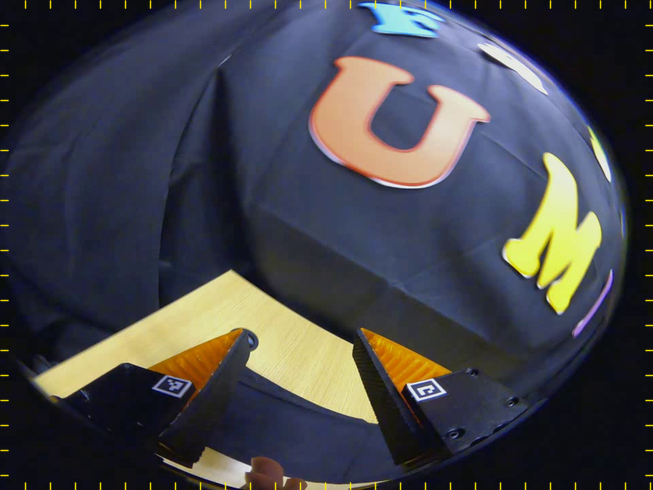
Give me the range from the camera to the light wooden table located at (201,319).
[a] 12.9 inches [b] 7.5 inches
[a] 12.9 inches

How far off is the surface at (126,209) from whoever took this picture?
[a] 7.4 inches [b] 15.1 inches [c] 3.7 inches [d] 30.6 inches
[b] 15.1 inches

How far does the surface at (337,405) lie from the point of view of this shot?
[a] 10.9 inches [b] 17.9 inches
[a] 10.9 inches

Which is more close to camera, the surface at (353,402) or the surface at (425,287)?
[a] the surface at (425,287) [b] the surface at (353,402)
[b] the surface at (353,402)

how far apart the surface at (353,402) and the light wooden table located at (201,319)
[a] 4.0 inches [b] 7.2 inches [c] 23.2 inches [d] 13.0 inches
[d] 13.0 inches

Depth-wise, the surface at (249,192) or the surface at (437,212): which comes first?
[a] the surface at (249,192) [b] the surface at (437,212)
[b] the surface at (437,212)

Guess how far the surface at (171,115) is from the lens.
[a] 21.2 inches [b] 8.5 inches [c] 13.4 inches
[c] 13.4 inches

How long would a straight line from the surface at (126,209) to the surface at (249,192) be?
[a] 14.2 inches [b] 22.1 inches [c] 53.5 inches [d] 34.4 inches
[a] 14.2 inches

